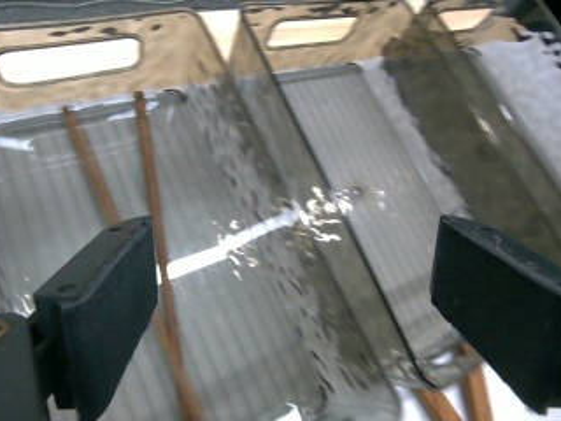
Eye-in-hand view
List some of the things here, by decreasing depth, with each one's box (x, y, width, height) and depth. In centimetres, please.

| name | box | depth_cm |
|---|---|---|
| brown wooden stick | [458, 344, 35, 77] | 26.4 |
| brown wooden stick | [63, 107, 56, 118] | 25.9 |
| brown wooden stick | [135, 91, 67, 330] | 21.7 |

